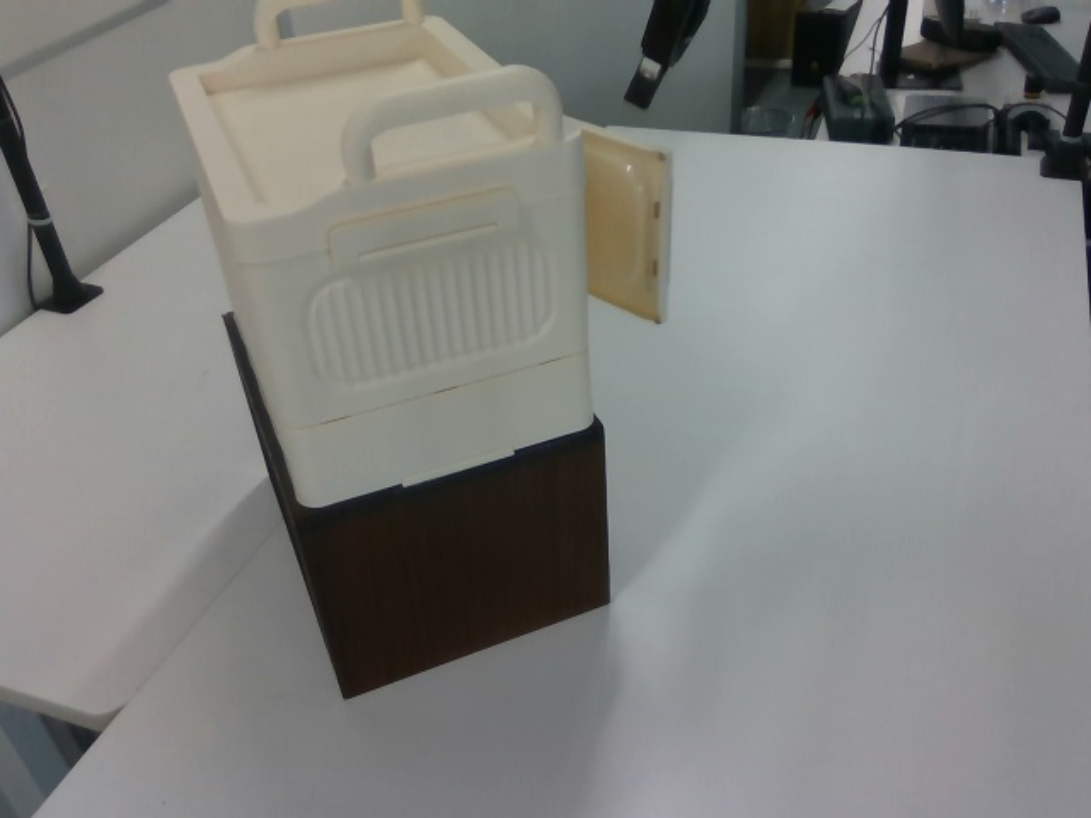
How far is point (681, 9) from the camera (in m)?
0.81
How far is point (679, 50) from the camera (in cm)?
88.2
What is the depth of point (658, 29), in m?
0.83
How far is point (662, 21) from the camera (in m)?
0.82
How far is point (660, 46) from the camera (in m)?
0.85
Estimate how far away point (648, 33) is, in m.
0.84
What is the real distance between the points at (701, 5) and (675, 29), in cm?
3.9
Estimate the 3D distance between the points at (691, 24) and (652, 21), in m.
0.04
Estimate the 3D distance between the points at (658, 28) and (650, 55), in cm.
3.4
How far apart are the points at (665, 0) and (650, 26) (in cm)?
2.8
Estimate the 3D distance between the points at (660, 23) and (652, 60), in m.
0.04
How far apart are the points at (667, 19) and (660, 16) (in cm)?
0.7
